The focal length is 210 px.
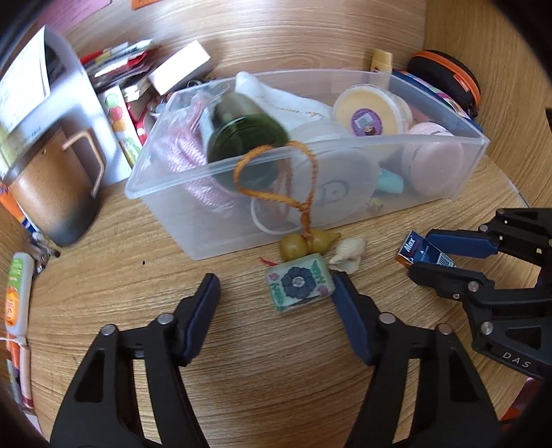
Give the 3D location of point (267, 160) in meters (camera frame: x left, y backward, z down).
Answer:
(0.004, -0.083, -0.025)

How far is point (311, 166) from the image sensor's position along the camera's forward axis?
8.7 centimetres

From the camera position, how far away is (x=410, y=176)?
0.12 metres

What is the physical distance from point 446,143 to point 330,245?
10.5 centimetres

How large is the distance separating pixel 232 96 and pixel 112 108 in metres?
0.16

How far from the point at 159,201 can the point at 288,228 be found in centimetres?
7.8

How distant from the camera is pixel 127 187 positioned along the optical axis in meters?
0.08

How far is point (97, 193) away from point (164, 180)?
173mm

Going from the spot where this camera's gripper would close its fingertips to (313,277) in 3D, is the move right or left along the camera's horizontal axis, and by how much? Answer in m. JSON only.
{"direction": "right", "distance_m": 0.021}

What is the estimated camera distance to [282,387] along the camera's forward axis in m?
0.09

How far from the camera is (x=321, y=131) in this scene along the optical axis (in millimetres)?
106

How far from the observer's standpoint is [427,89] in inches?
8.62

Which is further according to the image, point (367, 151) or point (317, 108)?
point (317, 108)

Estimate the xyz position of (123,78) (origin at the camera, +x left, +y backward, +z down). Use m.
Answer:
(0.157, -0.136, -0.149)

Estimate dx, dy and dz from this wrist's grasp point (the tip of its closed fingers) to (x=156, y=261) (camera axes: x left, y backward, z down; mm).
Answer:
(90, -8, -6)

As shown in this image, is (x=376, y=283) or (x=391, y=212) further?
(x=391, y=212)

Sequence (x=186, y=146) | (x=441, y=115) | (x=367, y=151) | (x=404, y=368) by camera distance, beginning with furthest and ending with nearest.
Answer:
(x=441, y=115) → (x=186, y=146) → (x=367, y=151) → (x=404, y=368)

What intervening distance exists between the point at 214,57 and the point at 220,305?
12.41 inches

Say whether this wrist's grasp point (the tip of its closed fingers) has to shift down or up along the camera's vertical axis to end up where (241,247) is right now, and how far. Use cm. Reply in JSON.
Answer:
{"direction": "up", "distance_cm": 1.9}

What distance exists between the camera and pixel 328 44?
0.25m

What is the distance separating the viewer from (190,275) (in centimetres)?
13.2

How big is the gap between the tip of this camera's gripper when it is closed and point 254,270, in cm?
1.5

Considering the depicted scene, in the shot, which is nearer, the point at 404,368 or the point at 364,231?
the point at 404,368

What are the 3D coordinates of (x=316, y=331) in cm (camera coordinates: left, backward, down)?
(-2.3, -10.7, 6.1)

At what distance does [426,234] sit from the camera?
0.14 m

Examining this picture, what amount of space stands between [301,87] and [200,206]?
183 millimetres

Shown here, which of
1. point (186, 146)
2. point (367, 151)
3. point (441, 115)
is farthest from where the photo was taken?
point (441, 115)
